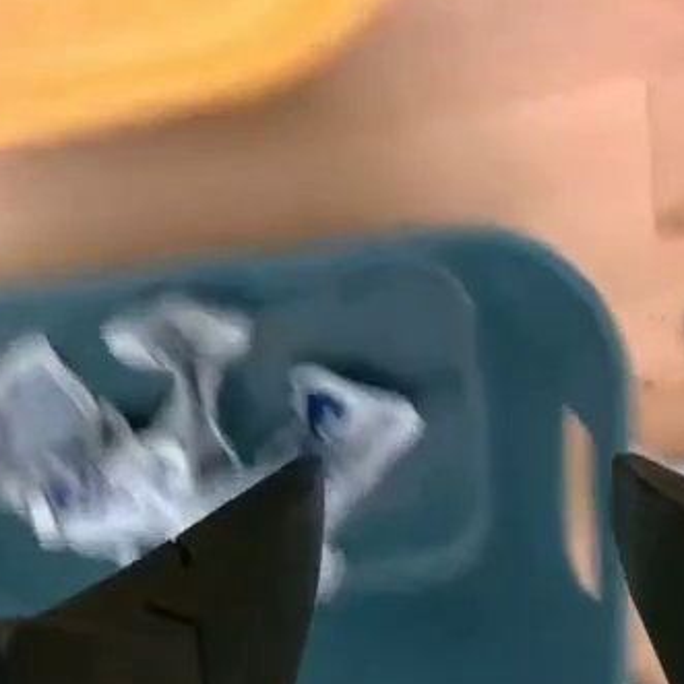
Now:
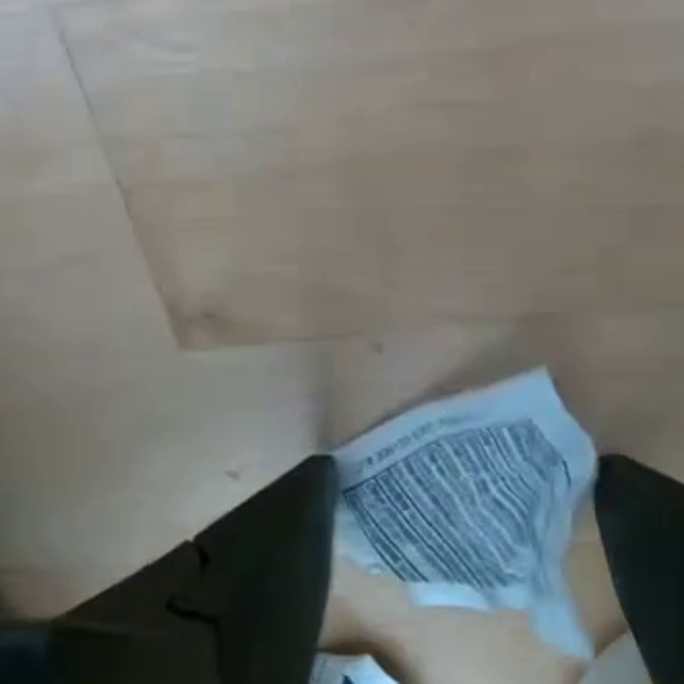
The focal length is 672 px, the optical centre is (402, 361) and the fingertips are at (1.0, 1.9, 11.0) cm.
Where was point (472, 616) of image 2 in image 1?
out of view
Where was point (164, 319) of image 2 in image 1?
[653, 221]
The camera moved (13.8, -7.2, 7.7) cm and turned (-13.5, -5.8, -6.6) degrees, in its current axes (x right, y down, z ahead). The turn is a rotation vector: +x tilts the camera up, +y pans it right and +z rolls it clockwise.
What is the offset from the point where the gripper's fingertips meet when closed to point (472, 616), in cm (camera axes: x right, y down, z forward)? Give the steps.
Same point in image 1: out of view, so can't triangulate
Estimated depth ≈ 12.3 cm
Right of the camera = (x - centre x) × depth / focal length = (472 - 402) × 12.3 / 672 = 1.3 cm
Down from the camera = (y - centre y) × depth / focal length = (616 - 361) × 12.3 / 672 = 4.7 cm
Offset = (right, down, depth) - fingertips = (1.3, 4.7, 12.3) - (1.0, 1.9, 11.0) = (0.3, 2.8, 1.3) cm
If I closed now, would that point be between the fingertips? no
